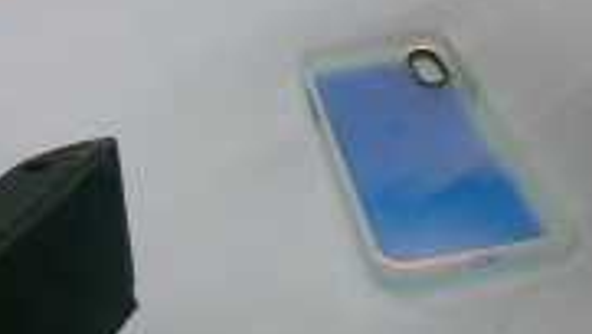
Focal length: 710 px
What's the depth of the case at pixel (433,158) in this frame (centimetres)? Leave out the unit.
29.7
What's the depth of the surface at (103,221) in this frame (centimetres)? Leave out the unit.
9.1
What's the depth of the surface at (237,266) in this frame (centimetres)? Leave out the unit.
25.6
